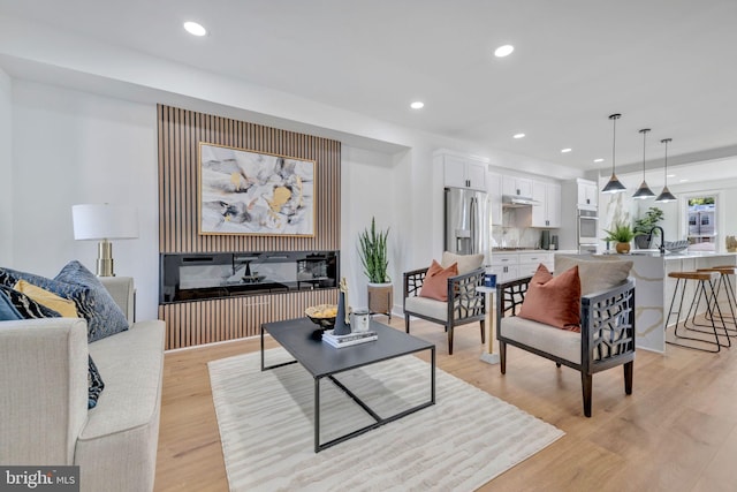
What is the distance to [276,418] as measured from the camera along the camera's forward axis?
190cm

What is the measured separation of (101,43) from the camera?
2.53m

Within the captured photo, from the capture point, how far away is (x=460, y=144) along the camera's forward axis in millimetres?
4938

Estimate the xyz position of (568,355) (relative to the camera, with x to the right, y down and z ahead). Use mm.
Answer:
(1239, 678, 1999)

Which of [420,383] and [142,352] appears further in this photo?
[420,383]

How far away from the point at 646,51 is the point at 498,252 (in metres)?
3.13

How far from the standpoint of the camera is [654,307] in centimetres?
305

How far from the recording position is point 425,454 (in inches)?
62.5

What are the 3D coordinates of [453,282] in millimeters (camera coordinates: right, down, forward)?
(766, 334, 2920)

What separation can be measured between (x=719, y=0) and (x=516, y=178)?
379 cm

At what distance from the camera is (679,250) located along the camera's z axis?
174 inches

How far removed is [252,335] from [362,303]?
5.07 ft

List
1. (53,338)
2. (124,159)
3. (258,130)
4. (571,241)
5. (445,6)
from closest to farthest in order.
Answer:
(53,338), (445,6), (124,159), (258,130), (571,241)

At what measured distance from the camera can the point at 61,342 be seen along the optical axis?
3.22 feet

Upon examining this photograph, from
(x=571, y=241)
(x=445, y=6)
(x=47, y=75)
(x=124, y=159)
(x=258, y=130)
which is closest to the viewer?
(x=445, y=6)

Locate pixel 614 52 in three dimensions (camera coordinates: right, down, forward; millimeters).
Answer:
(1975, -1554, 2590)

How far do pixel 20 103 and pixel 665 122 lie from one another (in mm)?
6732

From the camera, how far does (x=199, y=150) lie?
10.6 feet

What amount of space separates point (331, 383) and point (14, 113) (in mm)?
3306

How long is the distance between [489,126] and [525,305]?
2834mm

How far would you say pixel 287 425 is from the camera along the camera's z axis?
184cm

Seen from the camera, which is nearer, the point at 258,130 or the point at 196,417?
the point at 196,417

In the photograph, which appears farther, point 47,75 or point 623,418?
point 47,75
